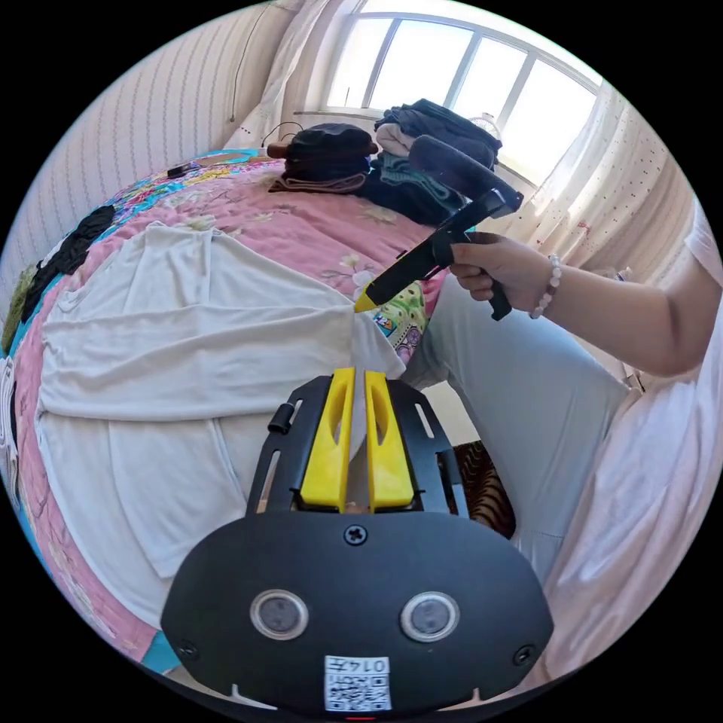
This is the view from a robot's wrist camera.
Out of the spot at (465, 370) and the spot at (319, 190), which one is the farther away? Reply in plain English.
Answer: The spot at (319, 190) is more distant.
Please tell me whether the spot at (211, 444) or the spot at (505, 368) is farther from the camera. Reply in plain English.
Answer: The farther one is the spot at (505, 368).
The spot at (364, 218) is how far from the camera? In m, please. No need to be exact. Reply in plain English.
Answer: Around 0.48 meters.
Checking: how far is the spot at (312, 367) from my camera right now? In m, please. No need to be exact. Reply in plain English.
Answer: The depth is 0.24 meters.
What's the z-distance of the spot at (422, 318) from the camera? In m, please. No need to be exact. Reply in plain English.
Answer: Its depth is about 0.40 meters.
